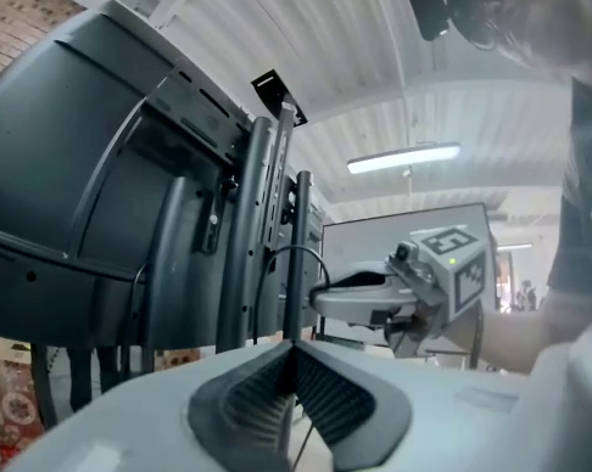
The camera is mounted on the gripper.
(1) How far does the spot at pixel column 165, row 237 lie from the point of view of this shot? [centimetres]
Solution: 25 cm.
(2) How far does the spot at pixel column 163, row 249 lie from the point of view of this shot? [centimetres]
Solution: 25 cm.
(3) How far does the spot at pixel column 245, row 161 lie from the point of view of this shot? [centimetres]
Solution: 33 cm.
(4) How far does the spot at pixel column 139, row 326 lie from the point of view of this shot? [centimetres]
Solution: 20 cm.
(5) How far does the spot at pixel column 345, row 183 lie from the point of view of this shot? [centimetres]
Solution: 260 cm.
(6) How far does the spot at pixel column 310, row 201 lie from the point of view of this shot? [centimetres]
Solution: 52 cm.
